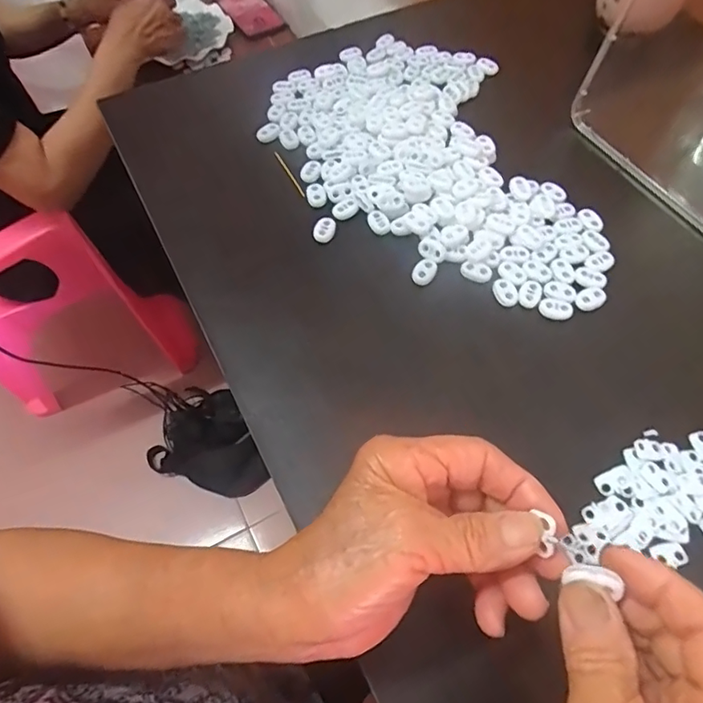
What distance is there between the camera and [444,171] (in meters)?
0.422

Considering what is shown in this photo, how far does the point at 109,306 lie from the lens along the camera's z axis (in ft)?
3.196

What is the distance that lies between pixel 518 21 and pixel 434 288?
421 millimetres

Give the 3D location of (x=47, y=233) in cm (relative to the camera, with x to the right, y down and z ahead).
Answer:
(-44.9, -17.5, 76.7)

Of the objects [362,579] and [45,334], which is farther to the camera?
[45,334]

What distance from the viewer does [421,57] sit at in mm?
509

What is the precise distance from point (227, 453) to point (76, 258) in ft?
1.543

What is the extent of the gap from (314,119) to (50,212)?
516 mm

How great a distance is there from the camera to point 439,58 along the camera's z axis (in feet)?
1.669

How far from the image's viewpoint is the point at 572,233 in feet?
1.308

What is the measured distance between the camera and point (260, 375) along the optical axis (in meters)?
0.357

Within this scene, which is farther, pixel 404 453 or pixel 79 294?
pixel 79 294

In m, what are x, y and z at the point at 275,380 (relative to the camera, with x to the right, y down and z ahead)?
(-0.052, 0.020, 0.355)

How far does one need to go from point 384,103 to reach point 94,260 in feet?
2.027

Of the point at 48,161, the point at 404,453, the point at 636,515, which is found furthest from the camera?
the point at 48,161

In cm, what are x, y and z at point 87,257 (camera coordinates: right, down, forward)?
(-43.3, -15.5, 85.0)

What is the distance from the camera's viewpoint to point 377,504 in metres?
0.204

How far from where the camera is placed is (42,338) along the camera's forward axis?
100.4 centimetres

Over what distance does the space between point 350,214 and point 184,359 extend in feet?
2.685

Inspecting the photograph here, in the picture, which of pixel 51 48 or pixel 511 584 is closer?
pixel 511 584

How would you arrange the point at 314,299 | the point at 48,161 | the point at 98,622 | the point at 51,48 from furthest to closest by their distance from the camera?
1. the point at 51,48
2. the point at 48,161
3. the point at 314,299
4. the point at 98,622

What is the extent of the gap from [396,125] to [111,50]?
50.9 cm

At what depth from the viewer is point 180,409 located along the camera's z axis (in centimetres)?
112.6
